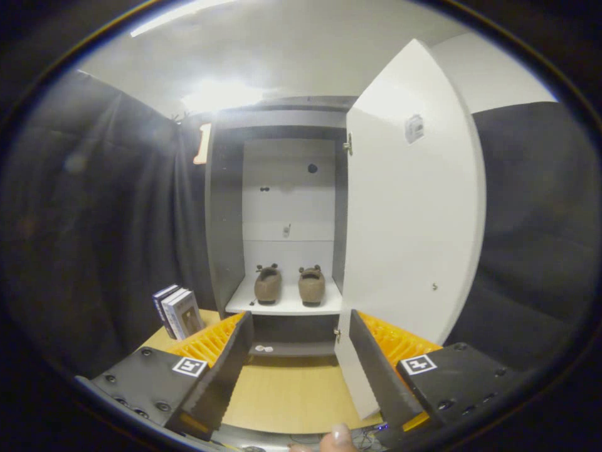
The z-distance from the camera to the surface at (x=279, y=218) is 76 cm.
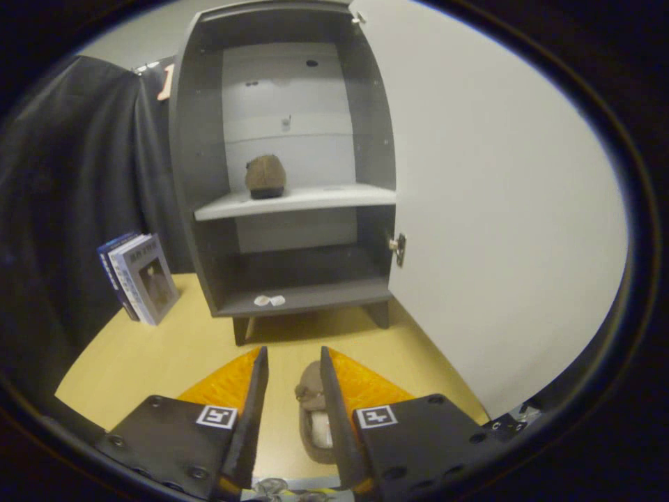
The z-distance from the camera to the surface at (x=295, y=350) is 42 cm.
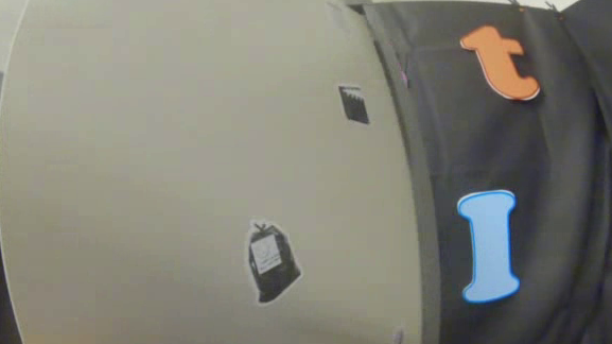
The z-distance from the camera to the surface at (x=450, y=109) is 80 cm.
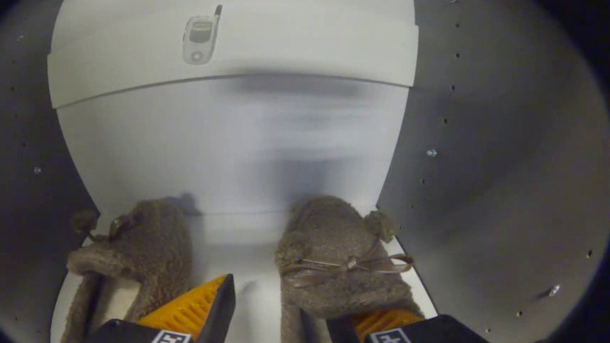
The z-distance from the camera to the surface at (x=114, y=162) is 17 cm.
